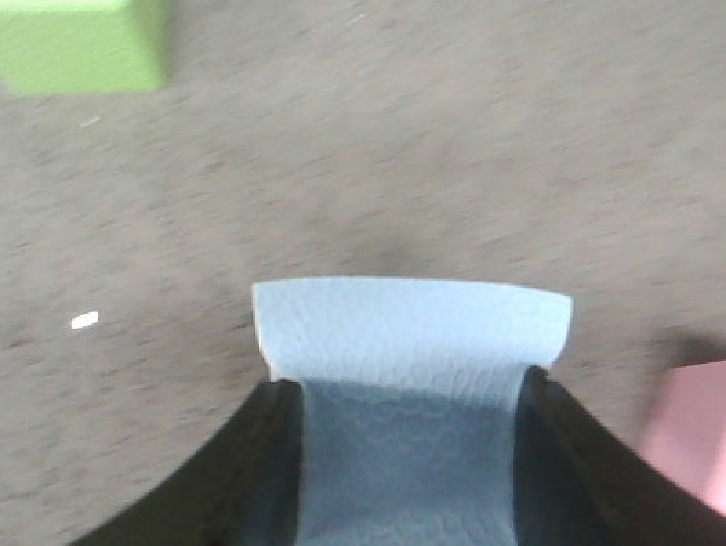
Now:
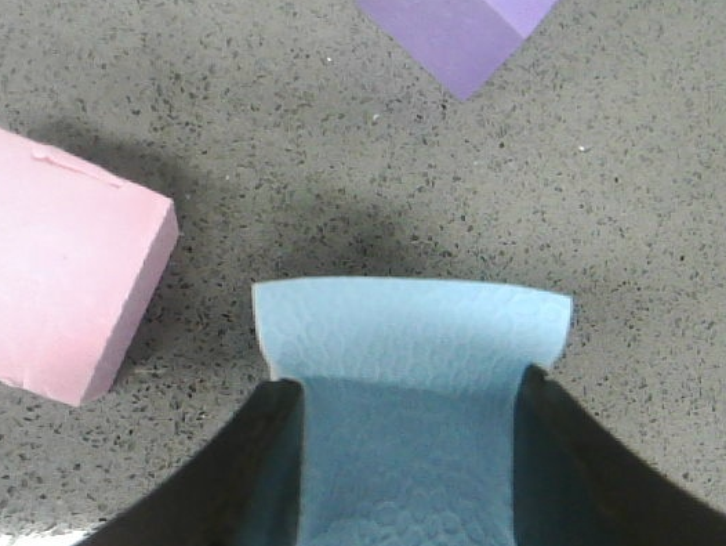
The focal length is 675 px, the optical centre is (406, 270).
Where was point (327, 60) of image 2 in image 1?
out of view
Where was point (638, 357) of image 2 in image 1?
out of view
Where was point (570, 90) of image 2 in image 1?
out of view
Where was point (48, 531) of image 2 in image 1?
out of view
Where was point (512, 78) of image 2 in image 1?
out of view
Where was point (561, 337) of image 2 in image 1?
moved
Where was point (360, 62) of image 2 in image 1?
out of view
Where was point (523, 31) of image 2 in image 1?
out of view
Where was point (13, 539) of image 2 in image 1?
out of view
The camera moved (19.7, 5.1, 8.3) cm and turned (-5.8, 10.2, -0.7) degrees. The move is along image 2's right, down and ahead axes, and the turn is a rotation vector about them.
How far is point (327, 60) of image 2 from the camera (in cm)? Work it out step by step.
Same point in image 1: out of view, so can't triangulate
Depth by eye ~ 26.8 cm
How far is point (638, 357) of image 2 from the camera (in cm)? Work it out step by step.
Same point in image 1: out of view, so can't triangulate
Depth by eye ~ 29.1 cm
